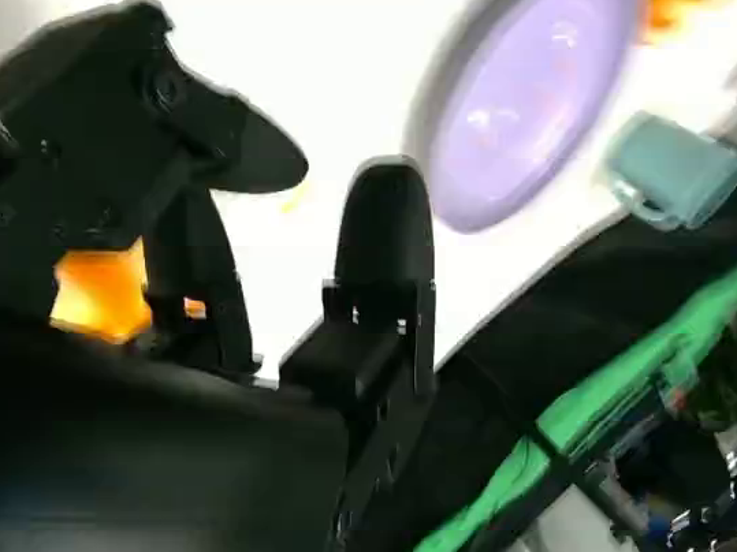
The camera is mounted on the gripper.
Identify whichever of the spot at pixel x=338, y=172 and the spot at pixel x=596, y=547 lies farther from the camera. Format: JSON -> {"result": "spot at pixel x=596, y=547"}
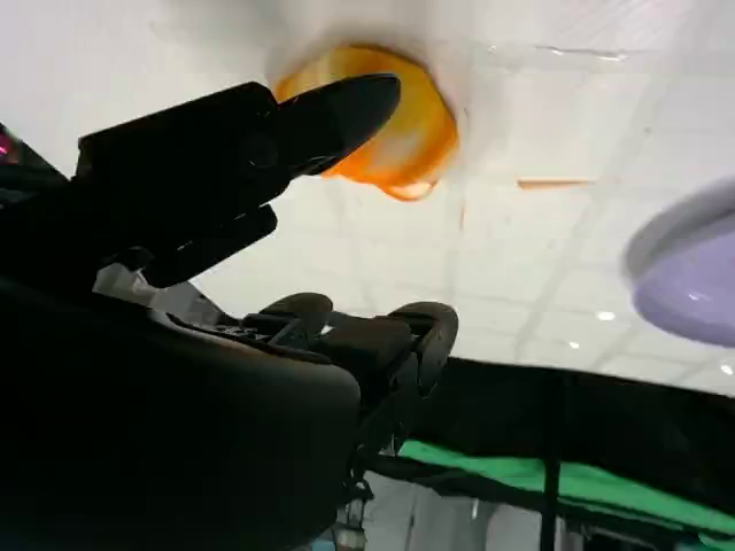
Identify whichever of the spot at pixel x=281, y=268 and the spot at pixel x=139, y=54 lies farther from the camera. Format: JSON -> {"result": "spot at pixel x=281, y=268"}
